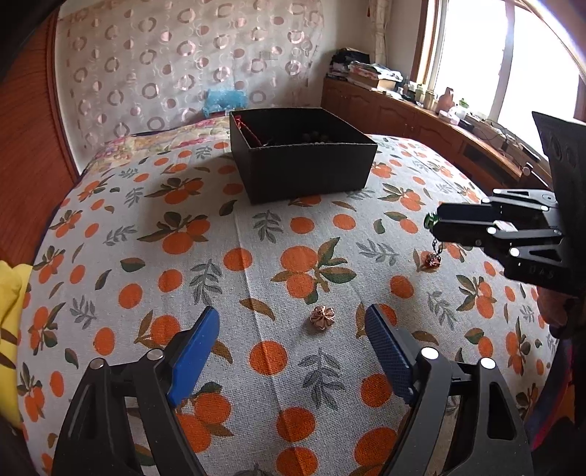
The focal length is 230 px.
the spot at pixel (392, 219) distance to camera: 207 millimeters
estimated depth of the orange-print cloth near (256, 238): 175 millimeters
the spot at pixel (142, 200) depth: 197 millimeters
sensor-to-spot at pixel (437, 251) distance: 182 millimeters
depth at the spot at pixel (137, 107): 1263 millimeters
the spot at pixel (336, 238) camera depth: 183 millimeters
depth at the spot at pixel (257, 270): 156 millimeters
